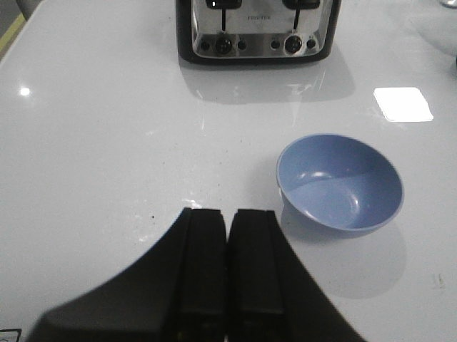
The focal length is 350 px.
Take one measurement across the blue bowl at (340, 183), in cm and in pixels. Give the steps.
True size ≈ 13.2 cm
Edges: (277, 168), (402, 198)
Size in the image = √((402 - 277)² + (198 - 168)²) = 129 px
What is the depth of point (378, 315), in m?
0.339
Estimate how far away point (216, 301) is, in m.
0.076
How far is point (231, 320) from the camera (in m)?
0.075
